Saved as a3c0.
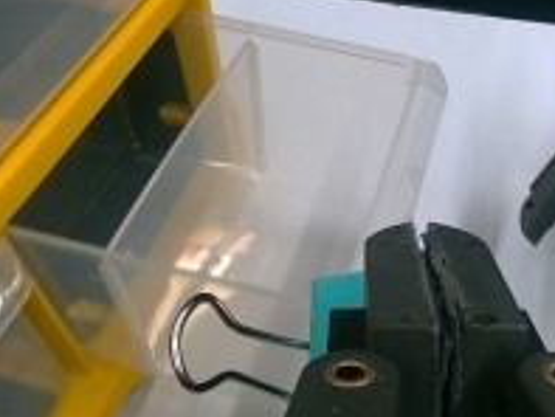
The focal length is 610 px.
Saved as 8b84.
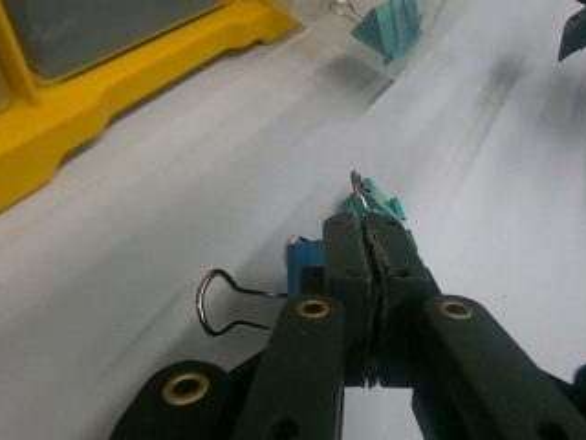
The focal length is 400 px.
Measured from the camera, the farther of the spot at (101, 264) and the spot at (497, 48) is the spot at (497, 48).
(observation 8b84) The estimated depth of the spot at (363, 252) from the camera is 8.9 cm.
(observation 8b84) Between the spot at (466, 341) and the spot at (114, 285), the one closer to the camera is the spot at (466, 341).
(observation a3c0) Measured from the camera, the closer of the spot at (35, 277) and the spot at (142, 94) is the spot at (35, 277).
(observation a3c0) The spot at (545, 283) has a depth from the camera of 27.6 cm.
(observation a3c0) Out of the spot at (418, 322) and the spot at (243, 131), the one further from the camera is the spot at (243, 131).
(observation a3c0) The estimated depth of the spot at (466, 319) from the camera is 7.8 cm.
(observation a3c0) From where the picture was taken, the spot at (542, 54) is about 38.7 cm away.
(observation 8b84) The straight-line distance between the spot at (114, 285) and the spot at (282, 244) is 6.2 cm.
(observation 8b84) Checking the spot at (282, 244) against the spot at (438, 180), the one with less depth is the spot at (282, 244).
